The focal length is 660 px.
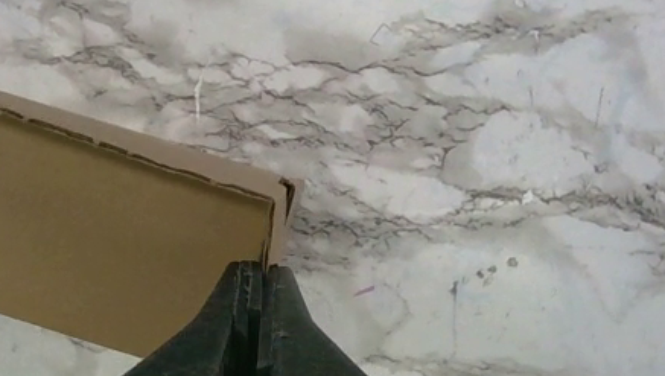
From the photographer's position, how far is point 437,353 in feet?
1.233

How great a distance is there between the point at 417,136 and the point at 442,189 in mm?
33

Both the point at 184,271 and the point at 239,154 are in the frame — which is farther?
the point at 239,154

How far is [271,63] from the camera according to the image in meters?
0.372

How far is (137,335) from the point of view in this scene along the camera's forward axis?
191 mm

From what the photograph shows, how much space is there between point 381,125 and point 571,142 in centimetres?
10.7

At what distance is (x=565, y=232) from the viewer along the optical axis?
378mm

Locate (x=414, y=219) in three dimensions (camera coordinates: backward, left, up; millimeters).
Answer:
(-375, -45, -18)

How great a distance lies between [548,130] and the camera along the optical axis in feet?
1.239

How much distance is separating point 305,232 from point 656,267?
0.649ft

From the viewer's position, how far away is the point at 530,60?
14.85 inches

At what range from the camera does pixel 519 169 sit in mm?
377

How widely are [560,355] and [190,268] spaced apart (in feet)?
0.866

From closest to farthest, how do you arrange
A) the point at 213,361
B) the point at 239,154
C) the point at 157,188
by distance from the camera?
the point at 213,361, the point at 157,188, the point at 239,154

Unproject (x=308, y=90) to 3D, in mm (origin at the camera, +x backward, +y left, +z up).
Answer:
(-373, 14, 55)

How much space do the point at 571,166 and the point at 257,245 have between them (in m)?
0.248

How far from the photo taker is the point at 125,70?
14.51 inches

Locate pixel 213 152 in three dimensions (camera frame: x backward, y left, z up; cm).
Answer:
(-37.1, 6.8, 2.0)

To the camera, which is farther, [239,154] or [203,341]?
[239,154]

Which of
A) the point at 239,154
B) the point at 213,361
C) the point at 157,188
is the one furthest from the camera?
the point at 239,154

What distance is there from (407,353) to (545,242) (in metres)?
0.100

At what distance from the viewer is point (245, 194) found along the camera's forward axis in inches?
7.27

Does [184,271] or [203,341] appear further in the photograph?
[184,271]
